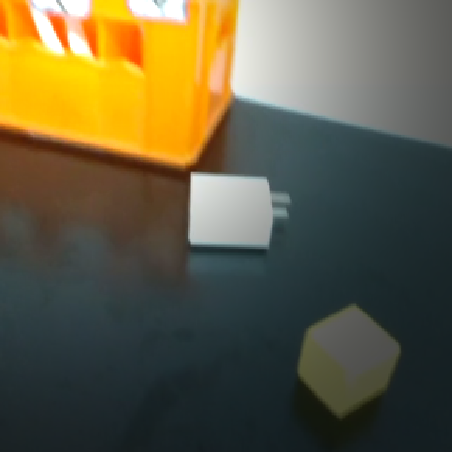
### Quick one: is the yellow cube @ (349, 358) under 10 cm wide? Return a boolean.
True

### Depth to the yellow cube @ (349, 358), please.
About 34.2 cm.

